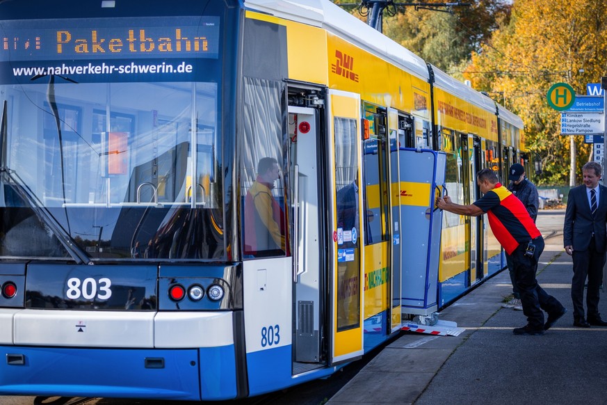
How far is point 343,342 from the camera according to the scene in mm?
6797

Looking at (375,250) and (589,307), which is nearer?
(375,250)

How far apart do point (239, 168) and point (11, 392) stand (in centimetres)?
209

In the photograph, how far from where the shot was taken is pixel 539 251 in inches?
364

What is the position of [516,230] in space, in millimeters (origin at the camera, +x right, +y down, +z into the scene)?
(2209, 292, 9047)

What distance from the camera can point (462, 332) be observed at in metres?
9.37

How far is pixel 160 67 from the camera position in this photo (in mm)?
5762

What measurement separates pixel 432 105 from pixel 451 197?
1.41m

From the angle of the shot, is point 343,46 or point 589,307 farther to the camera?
point 589,307

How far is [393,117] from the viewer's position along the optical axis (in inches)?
352

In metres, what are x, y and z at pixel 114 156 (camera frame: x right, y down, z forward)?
(-1.25, -0.30, 5.74)

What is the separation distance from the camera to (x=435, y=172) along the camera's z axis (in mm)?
8984

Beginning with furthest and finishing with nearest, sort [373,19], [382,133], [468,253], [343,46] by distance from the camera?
[373,19] → [468,253] → [382,133] → [343,46]

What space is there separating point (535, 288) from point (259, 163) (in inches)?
177

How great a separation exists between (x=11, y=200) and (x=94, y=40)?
1.21 meters

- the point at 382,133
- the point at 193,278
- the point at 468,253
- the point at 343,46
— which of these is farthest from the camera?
the point at 468,253

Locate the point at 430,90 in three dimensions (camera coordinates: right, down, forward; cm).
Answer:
(163, -144, 1119)

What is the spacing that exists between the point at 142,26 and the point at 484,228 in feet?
31.5

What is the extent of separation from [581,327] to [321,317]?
170 inches

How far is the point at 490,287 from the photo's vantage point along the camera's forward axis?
551 inches

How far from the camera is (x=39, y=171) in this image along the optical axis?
19.2ft

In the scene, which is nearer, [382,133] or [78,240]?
[78,240]

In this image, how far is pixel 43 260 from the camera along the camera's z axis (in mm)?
5727
